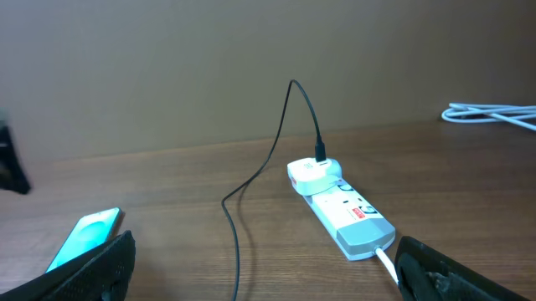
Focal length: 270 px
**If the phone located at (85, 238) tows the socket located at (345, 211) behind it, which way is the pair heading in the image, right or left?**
left

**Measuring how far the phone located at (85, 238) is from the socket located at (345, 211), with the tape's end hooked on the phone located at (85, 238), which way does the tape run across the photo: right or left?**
right

